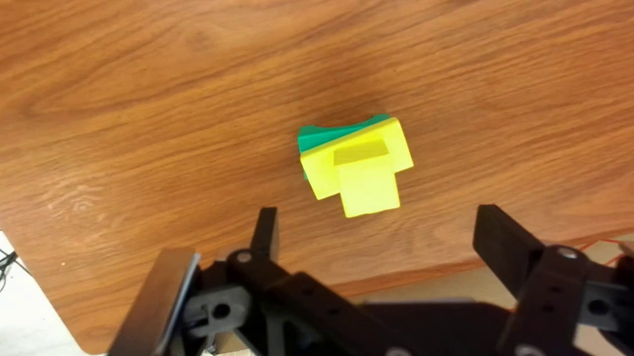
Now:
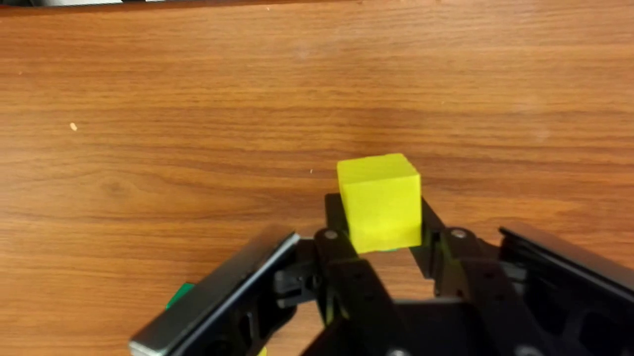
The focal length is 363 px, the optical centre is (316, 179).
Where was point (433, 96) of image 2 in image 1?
out of view
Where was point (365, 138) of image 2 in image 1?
out of view
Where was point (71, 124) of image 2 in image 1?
out of view
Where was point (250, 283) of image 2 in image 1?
on the gripper
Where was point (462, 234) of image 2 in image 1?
on the gripper
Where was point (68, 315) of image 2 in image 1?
[187, 208]
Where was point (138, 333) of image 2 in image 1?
on the gripper
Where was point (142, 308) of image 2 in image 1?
[263, 172]
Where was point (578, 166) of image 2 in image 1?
out of view
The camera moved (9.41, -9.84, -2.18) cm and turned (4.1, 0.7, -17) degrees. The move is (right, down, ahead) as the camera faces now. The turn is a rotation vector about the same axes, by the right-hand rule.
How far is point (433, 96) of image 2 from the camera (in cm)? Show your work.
Same point in image 1: out of view, so can't triangulate
Estimated depth ≈ 22.4 cm
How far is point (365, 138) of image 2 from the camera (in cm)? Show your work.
Same point in image 1: out of view, so can't triangulate
Estimated depth ≈ 23.5 cm
